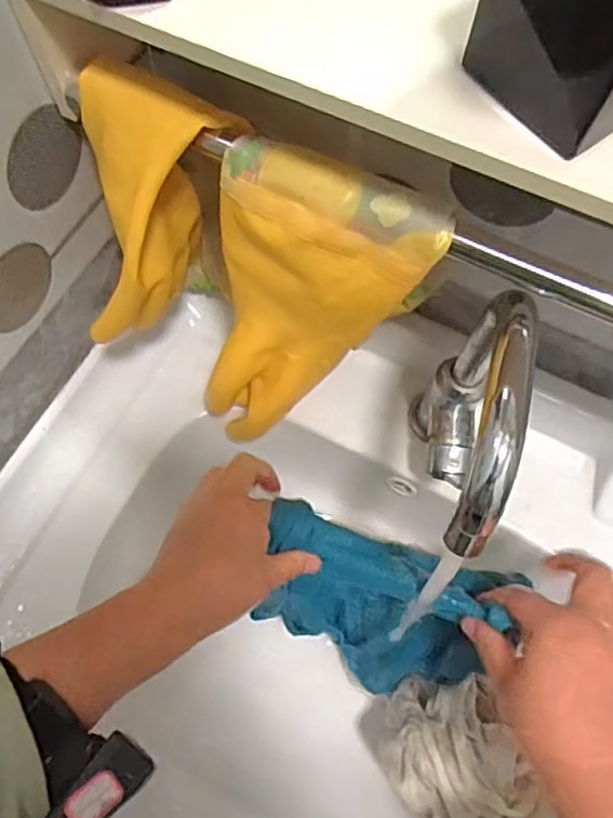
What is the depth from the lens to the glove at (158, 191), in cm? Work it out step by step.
Edge pixels: (197, 97), (94, 340)
Real span across the line of sight ≈ 18.0 cm
Apparent span = √((197 - 94)² + (340 - 97)²) = 264 px
Focal length ≈ 640 px
Depth = focal length × real span / apparent span = 640 × 18.0 / 264 = 43.6 cm
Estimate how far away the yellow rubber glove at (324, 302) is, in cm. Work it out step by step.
Edge pixels: (250, 138), (250, 441)
Real span across the line of sight ≈ 21.6 cm
Apparent span = 441 - 138 = 303 px
Depth = focal length × real span / apparent span = 640 × 21.6 / 303 = 45.6 cm
